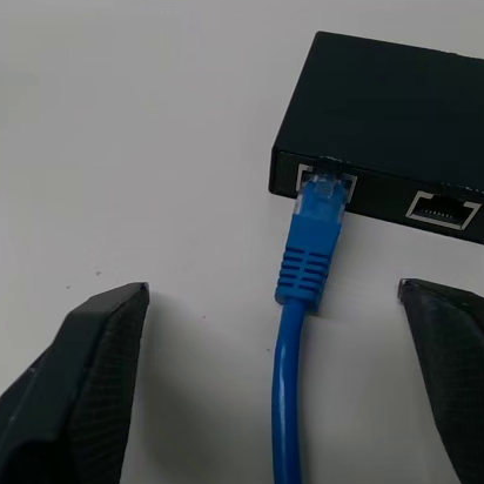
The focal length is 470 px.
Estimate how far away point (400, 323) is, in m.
0.107
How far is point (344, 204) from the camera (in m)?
0.110
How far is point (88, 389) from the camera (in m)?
0.064
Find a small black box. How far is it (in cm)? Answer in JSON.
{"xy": [394, 101], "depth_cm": 11.4}
